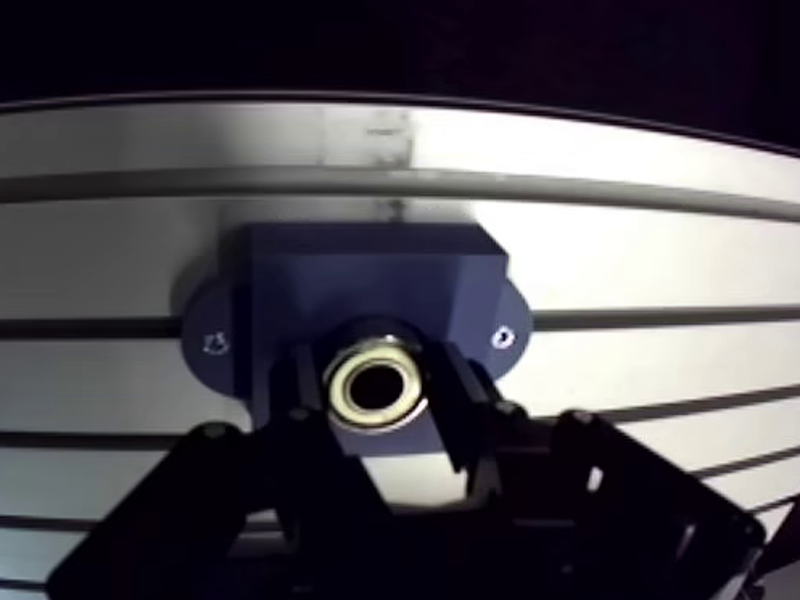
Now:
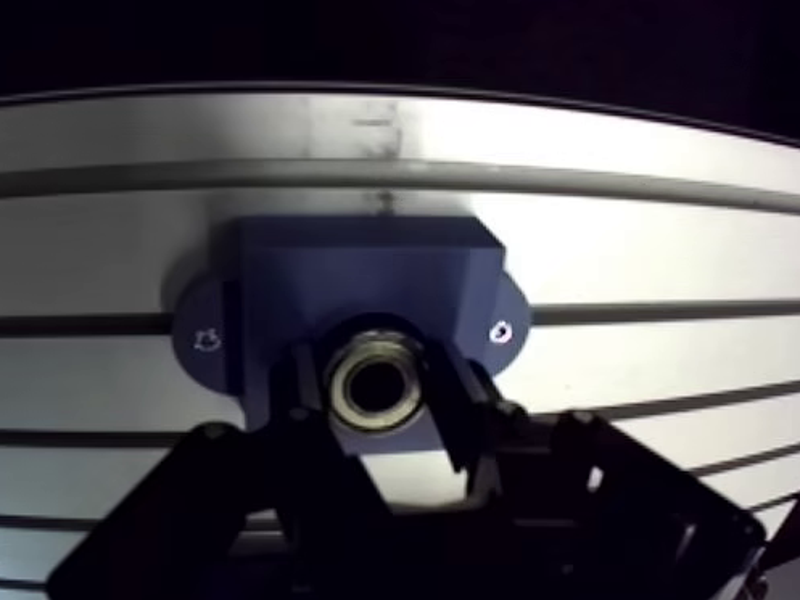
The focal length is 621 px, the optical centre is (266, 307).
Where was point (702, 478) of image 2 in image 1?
[705, 480]
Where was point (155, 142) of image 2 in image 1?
[165, 148]
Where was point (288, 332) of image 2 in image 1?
[297, 338]
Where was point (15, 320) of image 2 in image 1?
[22, 324]
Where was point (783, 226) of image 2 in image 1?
[782, 234]
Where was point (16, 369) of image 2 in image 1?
[24, 372]
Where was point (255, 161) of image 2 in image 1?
[268, 169]
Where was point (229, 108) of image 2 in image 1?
[243, 117]
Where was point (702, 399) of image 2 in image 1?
[700, 404]
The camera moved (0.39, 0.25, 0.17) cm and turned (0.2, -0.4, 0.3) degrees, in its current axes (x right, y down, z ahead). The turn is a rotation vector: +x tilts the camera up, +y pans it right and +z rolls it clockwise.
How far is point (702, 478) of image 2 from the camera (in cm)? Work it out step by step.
In image 1: (705, 480)
Lens distortion: too large to triangulate
Estimated depth ≈ 26.5 cm
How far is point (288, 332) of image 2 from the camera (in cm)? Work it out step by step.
In image 1: (297, 338)
Lens distortion: small
Without the rotation = (297, 338) rotated by (-0.2, 0.4, -0.3) degrees = (302, 340)
Shift in x = 302 − 288 = 14 px
Pixels from centre = 302 − 266 = 36 px
Depth = (focal length × move right − pixels from centre × move ahead) ÷ shift = (621 × 0.39 − 36 × 0.17) ÷ 14 = (242.19 − 6.12) ÷ 14 = 236.07 ÷ 14 = 16.9 cm
